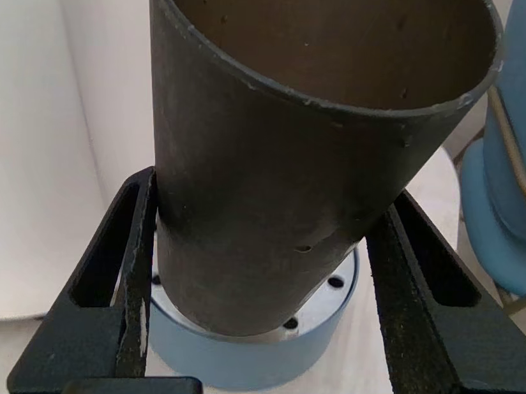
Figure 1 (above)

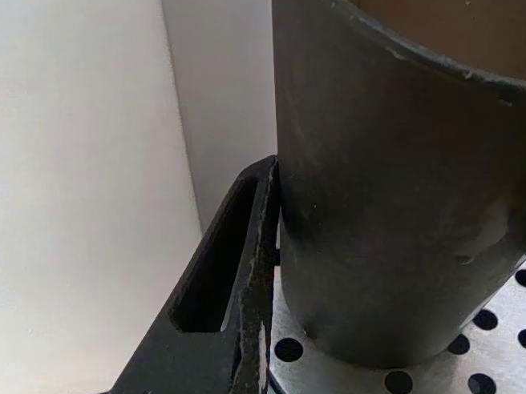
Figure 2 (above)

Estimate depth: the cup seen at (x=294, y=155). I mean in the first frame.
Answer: It's about 3.2 inches away.
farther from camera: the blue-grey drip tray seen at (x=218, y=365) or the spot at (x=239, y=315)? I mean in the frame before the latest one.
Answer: The blue-grey drip tray seen at (x=218, y=365) lies farther out.
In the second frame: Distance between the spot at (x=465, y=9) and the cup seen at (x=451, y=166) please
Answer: I get 2.8 inches.
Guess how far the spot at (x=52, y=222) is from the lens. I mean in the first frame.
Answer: Approximately 7.4 inches.
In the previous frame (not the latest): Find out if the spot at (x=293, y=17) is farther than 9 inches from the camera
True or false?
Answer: false
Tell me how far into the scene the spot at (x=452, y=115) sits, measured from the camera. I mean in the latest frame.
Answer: Somewhere near 2.9 inches.
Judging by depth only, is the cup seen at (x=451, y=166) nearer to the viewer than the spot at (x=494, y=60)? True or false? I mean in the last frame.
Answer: true
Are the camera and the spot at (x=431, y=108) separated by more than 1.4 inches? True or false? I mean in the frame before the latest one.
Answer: true
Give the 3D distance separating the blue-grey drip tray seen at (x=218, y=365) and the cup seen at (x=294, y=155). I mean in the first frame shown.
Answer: Straight line: 6.3 inches.
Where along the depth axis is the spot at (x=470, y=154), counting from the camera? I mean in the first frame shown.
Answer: The depth is 38.0 inches.
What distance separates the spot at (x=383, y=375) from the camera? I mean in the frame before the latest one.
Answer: About 9.4 inches.
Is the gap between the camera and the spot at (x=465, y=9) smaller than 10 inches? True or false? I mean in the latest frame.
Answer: true
